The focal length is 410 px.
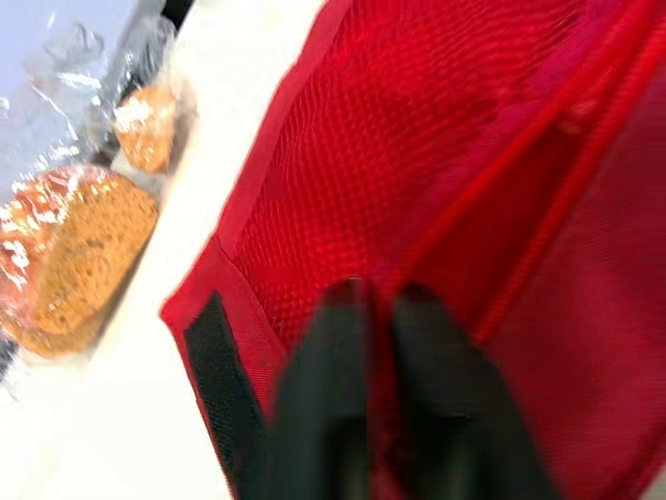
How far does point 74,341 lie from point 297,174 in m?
0.241

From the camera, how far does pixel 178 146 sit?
30.2cm

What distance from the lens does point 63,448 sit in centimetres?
28.1

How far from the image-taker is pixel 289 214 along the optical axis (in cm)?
12.9

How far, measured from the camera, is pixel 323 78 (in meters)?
0.138

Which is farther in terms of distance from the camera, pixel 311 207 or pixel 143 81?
pixel 143 81

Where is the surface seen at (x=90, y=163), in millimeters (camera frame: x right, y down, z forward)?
(-167, -60, 278)

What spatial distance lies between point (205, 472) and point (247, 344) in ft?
0.249

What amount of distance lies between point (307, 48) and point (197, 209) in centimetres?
14.2

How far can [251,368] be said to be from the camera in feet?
0.404

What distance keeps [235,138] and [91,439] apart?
21.4 centimetres

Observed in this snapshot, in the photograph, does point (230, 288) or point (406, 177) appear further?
point (230, 288)

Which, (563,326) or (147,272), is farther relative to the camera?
(147,272)

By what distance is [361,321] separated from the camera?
0.071m

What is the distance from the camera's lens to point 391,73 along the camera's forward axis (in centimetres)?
11.9

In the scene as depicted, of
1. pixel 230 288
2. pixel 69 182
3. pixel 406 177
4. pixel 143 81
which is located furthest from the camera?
pixel 143 81

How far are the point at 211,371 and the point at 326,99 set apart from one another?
100mm

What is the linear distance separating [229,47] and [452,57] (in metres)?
0.273

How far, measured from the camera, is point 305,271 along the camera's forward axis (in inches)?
4.67

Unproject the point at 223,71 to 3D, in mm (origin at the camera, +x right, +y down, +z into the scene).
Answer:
(-88, -142, 323)

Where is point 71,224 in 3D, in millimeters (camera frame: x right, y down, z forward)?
(-169, -17, 260)

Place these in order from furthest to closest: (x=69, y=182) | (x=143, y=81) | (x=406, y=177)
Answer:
(x=143, y=81)
(x=69, y=182)
(x=406, y=177)

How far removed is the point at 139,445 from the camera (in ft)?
0.702
